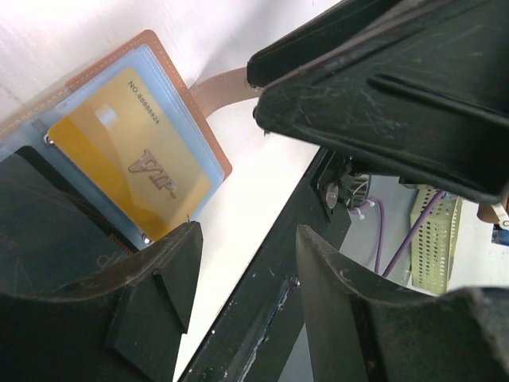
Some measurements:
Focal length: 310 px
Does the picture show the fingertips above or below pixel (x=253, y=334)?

Above.

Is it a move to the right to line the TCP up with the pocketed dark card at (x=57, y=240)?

No.

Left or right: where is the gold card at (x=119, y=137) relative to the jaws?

Left.

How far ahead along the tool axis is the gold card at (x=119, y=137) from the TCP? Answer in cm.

About 3.7 centimeters.

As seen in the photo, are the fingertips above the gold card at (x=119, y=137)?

No.

